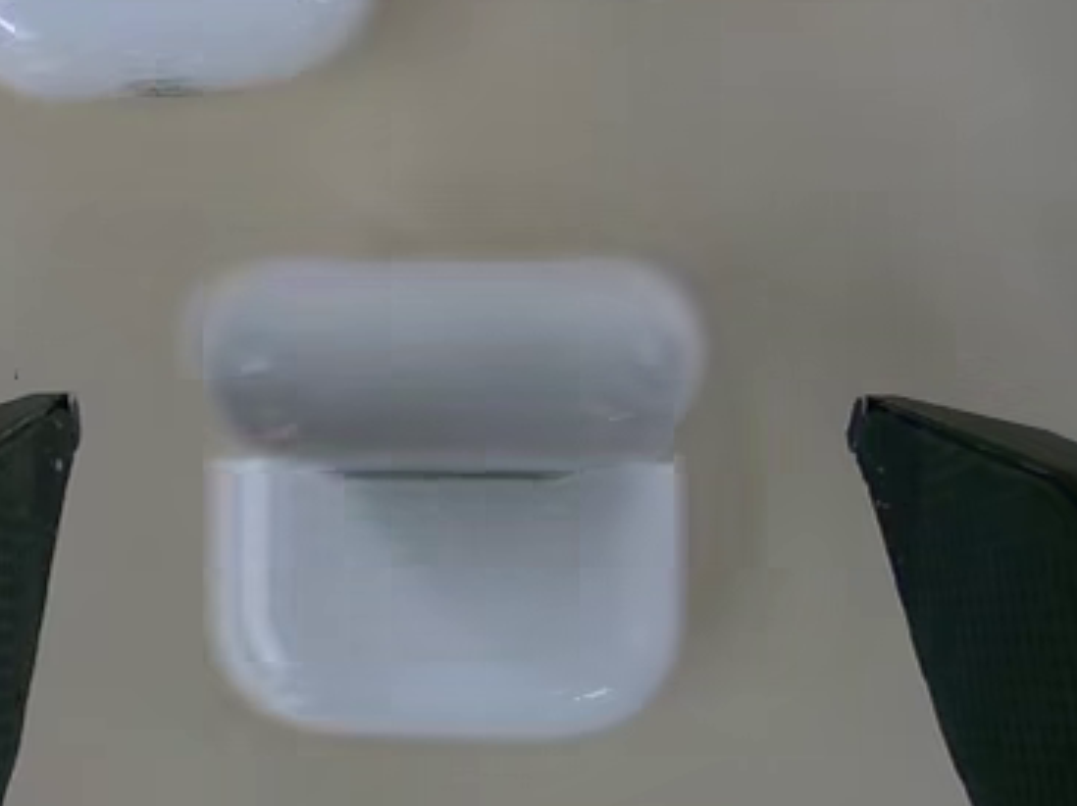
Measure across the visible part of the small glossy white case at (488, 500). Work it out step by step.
True size ~ 4.7 cm
Edges: (207, 500), (678, 500)
Size in the image = 678 - 207 = 471 px
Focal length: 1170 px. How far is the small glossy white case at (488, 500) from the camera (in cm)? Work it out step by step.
Distance from the camera = focal length * true size / size in the image = 1170 * 4.7 / 471 = 11.7 cm
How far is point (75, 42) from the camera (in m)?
0.125
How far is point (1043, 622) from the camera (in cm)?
7.3
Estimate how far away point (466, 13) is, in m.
0.130
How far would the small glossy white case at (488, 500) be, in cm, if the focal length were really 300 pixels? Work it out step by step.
Distance from the camera = focal length * true size / size in the image = 300 * 4.7 / 471 = 3.0 cm
